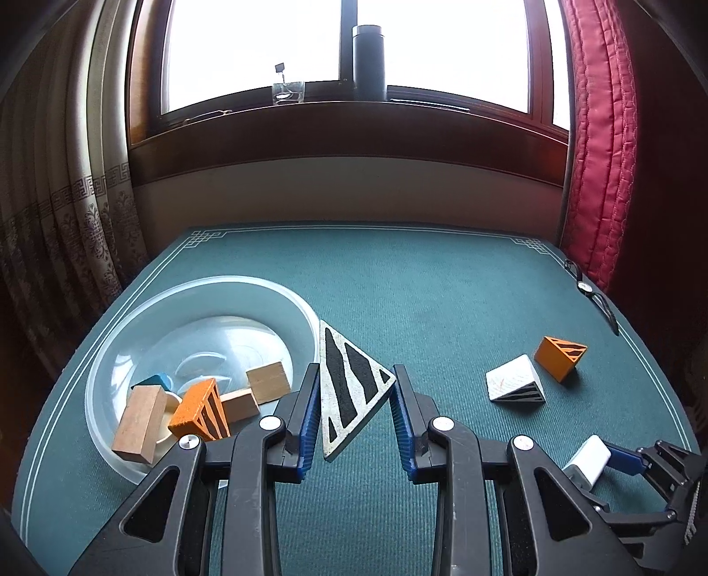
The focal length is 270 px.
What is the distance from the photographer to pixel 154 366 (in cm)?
20.4

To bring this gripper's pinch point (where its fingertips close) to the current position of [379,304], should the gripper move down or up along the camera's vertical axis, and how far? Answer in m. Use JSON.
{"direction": "up", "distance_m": 0.030}

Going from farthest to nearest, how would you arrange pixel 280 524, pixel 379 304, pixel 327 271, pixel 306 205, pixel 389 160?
pixel 306 205, pixel 389 160, pixel 327 271, pixel 379 304, pixel 280 524

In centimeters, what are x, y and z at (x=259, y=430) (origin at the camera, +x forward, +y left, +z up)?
(7.1, 2.8, -3.9)

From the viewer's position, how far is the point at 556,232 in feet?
1.447

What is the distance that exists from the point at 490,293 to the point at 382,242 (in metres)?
0.183

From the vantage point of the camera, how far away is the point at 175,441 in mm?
131

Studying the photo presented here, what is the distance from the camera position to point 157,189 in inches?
18.99

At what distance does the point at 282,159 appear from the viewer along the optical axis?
0.464 metres

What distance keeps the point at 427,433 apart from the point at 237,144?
22.29 inches

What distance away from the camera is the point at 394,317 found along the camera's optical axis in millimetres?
274

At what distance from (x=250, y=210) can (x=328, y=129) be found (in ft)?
0.758

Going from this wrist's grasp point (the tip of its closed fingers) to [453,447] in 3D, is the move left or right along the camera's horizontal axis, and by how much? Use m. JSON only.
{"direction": "right", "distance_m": 0.028}

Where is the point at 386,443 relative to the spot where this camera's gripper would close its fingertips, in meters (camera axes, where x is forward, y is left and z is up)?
(0.036, -0.022, -0.063)

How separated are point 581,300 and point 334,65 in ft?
2.157

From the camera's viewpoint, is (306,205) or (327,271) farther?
(306,205)

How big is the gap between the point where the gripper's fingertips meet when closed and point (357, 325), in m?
0.133

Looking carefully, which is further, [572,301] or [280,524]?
[572,301]

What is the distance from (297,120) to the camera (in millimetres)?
420

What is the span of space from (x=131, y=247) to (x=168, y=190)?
18.4 centimetres

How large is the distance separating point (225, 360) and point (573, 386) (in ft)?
1.083

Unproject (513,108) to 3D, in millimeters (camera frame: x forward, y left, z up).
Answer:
(487, -415, 498)

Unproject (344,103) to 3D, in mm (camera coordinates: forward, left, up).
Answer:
(401, 18, 358)

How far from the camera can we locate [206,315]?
0.263 metres

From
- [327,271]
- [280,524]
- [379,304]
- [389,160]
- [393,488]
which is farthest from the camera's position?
[389,160]

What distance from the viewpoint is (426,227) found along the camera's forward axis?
47.6 centimetres

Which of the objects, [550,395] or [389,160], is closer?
[550,395]
